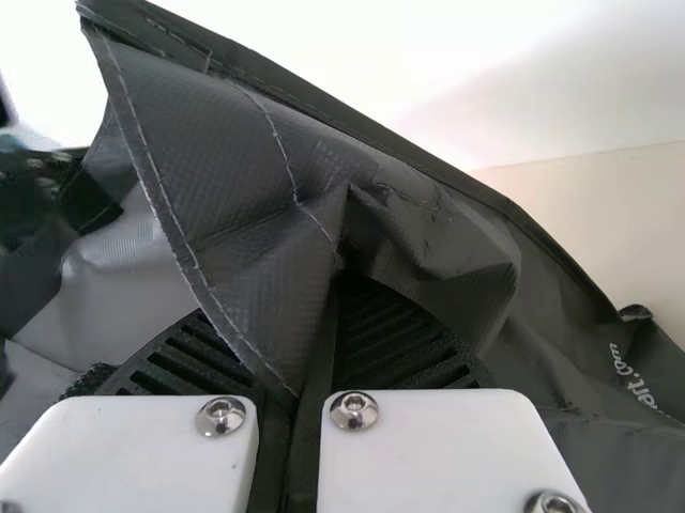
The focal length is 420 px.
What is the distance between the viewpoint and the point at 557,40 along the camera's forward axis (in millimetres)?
309

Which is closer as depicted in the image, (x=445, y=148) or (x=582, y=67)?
(x=582, y=67)

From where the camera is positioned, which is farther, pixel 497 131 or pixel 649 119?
pixel 497 131

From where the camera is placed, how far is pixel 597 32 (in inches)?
11.42

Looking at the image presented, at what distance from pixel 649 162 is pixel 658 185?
0.03 meters

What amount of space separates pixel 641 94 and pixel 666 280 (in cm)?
14.6

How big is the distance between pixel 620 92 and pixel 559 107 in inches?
2.03

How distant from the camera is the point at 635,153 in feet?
1.26

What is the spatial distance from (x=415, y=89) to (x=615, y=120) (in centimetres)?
18.8

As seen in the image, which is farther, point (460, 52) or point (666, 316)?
point (460, 52)

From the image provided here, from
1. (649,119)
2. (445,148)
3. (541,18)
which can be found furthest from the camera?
(445,148)

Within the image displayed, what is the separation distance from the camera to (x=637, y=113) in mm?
344

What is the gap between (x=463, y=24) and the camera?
0.33 meters

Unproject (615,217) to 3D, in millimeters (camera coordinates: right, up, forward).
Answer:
(246, 35, 375)

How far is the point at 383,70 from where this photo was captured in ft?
1.42

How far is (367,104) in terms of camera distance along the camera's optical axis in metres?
0.51

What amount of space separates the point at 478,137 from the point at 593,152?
0.384 feet

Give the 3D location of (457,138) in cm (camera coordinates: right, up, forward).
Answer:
(13.5, 13.9, 49.6)

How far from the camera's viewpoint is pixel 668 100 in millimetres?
320

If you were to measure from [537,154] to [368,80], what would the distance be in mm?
203

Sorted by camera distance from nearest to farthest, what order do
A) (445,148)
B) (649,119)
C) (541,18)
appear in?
(541,18)
(649,119)
(445,148)

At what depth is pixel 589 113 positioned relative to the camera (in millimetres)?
367

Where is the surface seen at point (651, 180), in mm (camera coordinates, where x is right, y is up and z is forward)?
(269, 66, 363)
